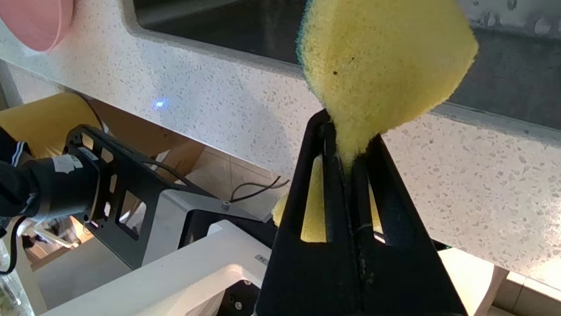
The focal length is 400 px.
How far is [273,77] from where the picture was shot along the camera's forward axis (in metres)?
0.321

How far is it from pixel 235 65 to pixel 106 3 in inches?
7.25

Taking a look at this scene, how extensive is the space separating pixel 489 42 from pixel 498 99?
13.2cm

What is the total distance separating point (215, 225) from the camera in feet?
1.605

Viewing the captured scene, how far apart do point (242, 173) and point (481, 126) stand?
156.1 centimetres

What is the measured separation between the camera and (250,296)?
491 millimetres

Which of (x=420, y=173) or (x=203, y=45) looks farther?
(x=203, y=45)

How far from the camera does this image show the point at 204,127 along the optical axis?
40.3 centimetres

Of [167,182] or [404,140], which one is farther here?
[167,182]

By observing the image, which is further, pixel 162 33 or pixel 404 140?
pixel 162 33

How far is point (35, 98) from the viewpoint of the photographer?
2819 mm

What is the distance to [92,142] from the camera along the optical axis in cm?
61.3

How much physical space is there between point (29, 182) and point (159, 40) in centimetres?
28.6

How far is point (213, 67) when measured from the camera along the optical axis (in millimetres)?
359

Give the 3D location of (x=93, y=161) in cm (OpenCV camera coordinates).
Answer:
(-26.8, 0.5, 58.6)

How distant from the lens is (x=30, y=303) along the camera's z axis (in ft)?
4.456

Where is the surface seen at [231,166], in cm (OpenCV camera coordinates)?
(-21.9, 3.8, 179.5)
